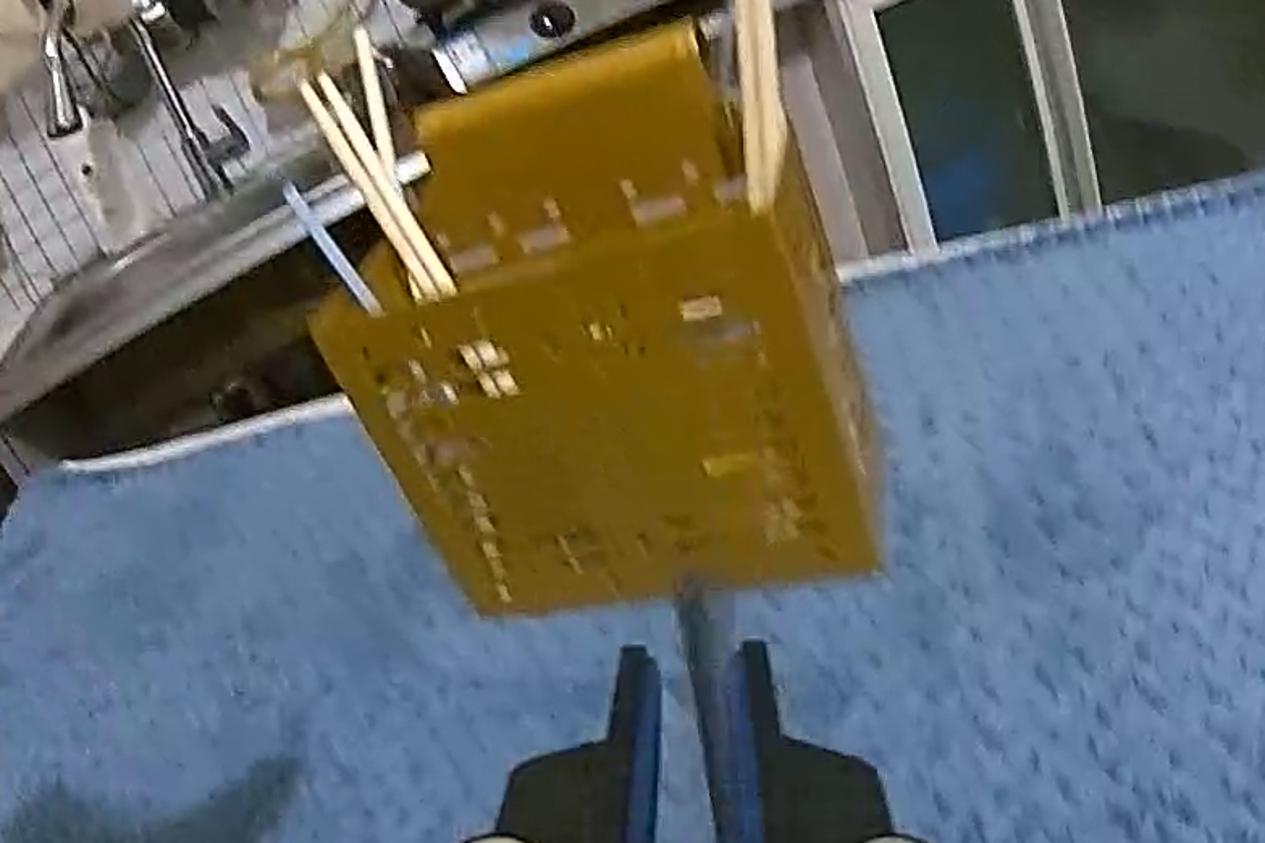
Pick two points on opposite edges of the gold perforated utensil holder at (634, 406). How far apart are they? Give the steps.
Actual span ≈ 18.3 cm
Edges: (507, 80), (661, 596)
Span in the image = √((661 - 507)² + (596 - 80)²) = 538 px
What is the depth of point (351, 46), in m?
1.461
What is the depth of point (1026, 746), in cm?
24.0
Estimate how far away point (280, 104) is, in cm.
143.7
